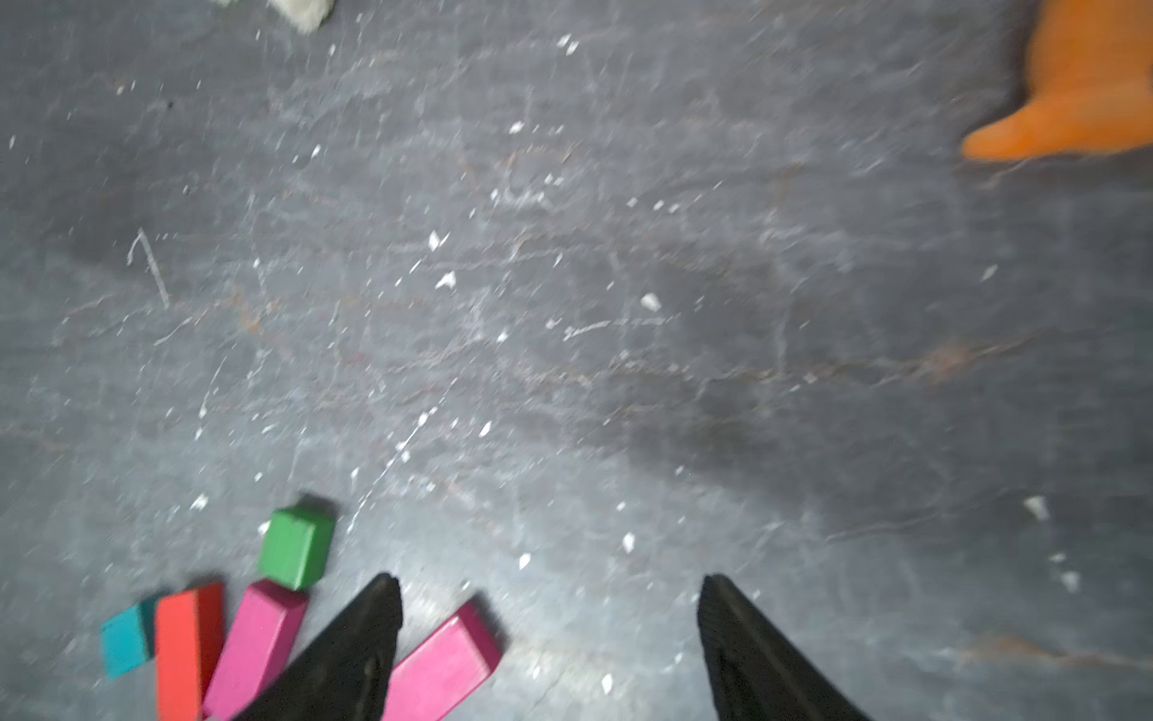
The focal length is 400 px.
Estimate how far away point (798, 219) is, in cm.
18.5
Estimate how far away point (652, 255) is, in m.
0.20
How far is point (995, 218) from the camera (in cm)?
16.7
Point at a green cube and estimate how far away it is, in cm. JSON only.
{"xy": [293, 548], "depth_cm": 20.6}
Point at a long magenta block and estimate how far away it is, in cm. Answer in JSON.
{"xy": [439, 666], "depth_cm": 18.1}
